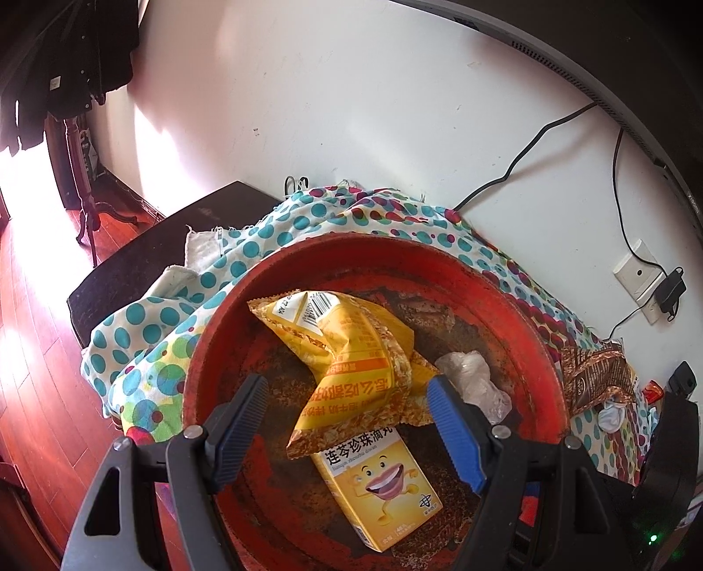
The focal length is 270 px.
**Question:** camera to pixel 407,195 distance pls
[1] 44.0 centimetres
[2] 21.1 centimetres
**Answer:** 1

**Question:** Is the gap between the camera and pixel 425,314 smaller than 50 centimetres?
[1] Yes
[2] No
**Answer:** 1

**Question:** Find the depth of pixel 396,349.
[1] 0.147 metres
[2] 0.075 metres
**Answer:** 1

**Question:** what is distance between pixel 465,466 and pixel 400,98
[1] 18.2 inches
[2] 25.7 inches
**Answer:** 1

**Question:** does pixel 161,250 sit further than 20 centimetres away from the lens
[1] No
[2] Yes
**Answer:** 2

